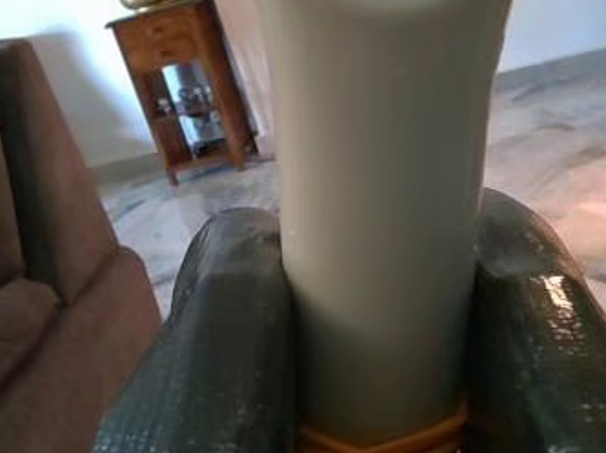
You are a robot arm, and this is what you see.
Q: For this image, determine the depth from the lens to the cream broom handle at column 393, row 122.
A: around 6.4 centimetres
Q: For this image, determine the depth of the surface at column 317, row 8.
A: around 6.1 centimetres
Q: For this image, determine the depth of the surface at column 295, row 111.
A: around 6.8 centimetres
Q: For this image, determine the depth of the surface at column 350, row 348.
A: around 7.5 centimetres
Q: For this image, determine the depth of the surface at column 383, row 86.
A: around 6.3 centimetres
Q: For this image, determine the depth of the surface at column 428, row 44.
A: around 6.1 centimetres
